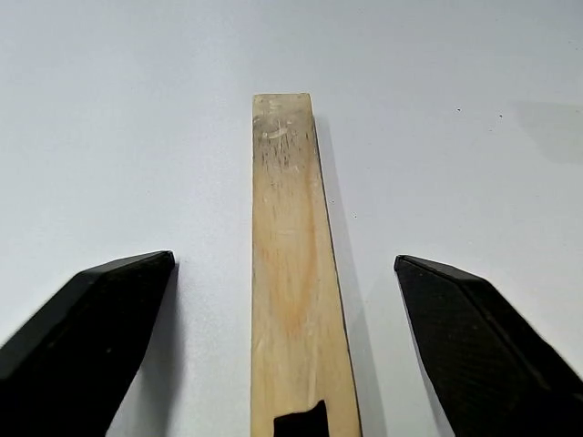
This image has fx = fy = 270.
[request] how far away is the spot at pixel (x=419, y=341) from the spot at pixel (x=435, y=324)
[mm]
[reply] 14 mm
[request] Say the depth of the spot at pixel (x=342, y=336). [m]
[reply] 0.070 m
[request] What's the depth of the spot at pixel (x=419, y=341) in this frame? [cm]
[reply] 8.4 cm
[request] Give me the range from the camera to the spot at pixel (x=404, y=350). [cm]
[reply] 8.7 cm
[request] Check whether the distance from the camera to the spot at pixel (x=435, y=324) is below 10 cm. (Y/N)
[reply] Y
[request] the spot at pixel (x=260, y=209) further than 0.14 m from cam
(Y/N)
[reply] N
